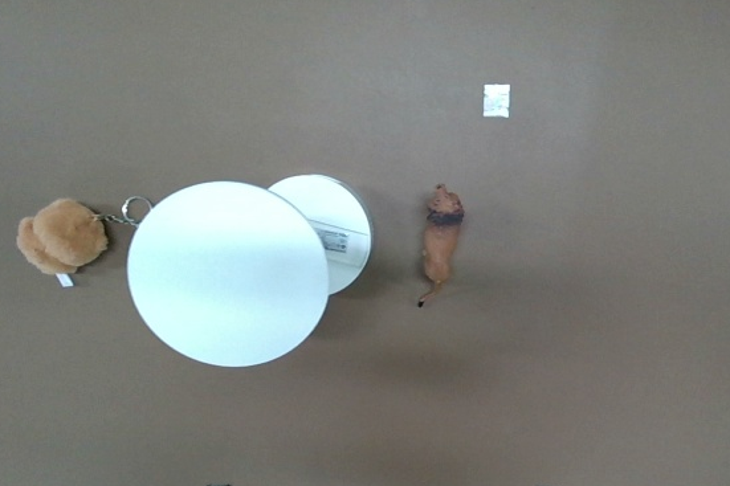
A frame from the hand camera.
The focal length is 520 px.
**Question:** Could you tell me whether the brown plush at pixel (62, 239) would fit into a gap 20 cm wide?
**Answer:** Yes

